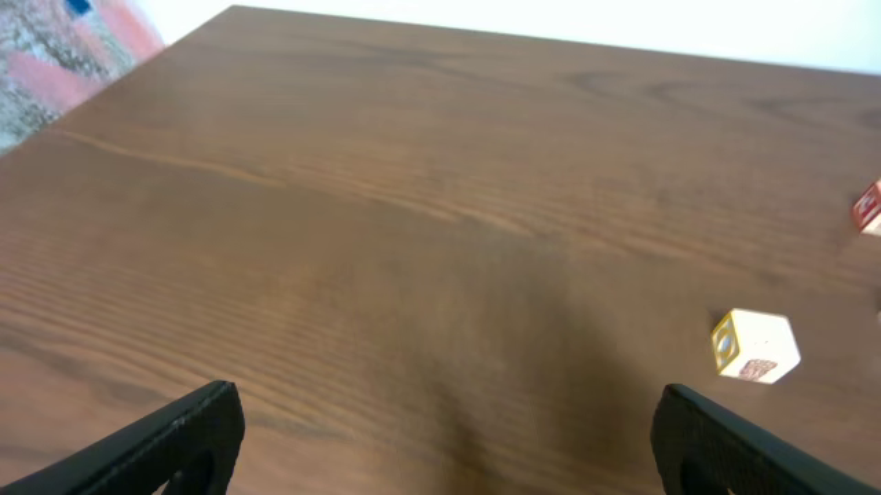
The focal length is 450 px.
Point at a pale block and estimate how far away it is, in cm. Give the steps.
Location: (756, 343)
Endpoints: (750, 380), (761, 312)
Size in pixels = √((761 − 750)² + (380 − 312)²) = 69 px
True size ≈ 4.1 cm
Distance = focal length × true size / size in pixels = 450 × 4.1 / 69 = 26.7 cm
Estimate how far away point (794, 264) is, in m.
0.33
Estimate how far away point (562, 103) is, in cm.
47.0
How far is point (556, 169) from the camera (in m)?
0.40
